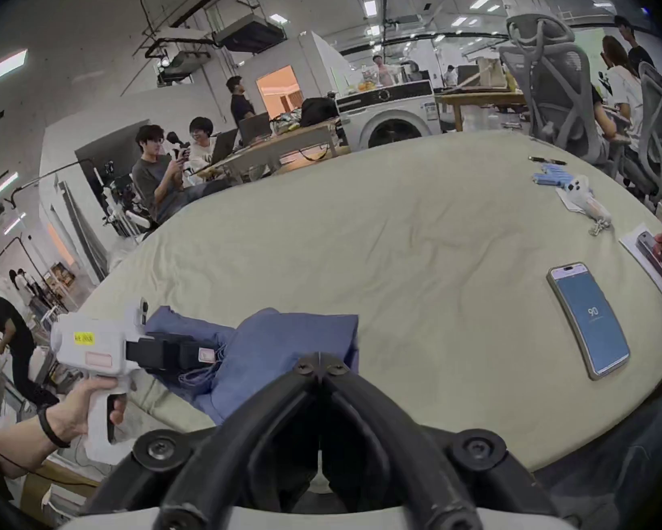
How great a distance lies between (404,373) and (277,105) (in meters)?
6.87

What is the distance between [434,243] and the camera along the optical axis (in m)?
0.33

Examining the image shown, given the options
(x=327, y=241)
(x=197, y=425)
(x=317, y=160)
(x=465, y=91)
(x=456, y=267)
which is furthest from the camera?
(x=317, y=160)

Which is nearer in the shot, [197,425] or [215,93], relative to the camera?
[197,425]

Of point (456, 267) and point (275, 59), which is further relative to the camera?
point (275, 59)

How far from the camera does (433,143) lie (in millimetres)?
813

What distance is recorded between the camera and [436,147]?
0.75 meters

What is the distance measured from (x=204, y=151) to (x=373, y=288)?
2.27m

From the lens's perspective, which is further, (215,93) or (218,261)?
(215,93)

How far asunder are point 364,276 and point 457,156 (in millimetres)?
573

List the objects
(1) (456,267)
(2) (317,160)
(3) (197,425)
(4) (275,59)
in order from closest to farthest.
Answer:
1. (3) (197,425)
2. (1) (456,267)
3. (2) (317,160)
4. (4) (275,59)

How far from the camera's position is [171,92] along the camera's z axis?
352.3cm

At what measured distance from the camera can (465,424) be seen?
0.14 metres

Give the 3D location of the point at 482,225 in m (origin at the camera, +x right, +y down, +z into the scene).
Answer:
(0.253, -0.062, 0.326)

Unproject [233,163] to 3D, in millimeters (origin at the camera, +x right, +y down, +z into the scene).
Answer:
(-638, -663, 1316)

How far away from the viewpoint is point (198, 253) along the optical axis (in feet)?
1.90

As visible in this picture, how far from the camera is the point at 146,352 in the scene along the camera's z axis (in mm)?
202

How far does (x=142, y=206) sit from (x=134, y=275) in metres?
2.71

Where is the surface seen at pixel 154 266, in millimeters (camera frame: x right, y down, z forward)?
(-596, 12, 623)

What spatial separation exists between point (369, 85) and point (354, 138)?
0.40 m

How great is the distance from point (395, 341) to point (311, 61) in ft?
22.11

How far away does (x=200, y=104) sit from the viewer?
4.32 metres

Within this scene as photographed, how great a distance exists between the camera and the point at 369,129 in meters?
1.22
